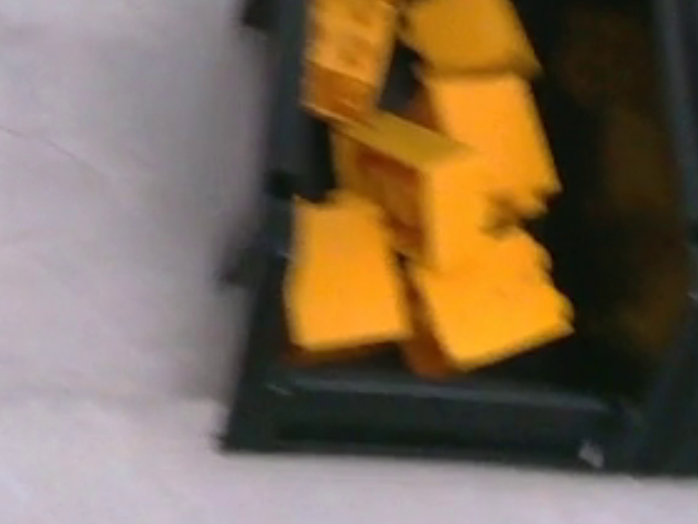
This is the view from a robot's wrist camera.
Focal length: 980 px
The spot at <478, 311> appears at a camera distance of 0.284 m.
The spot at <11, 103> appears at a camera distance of 0.295 m.
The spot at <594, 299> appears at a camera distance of 0.300 m.
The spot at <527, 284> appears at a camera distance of 0.290 m.
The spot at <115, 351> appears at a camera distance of 0.285 m.
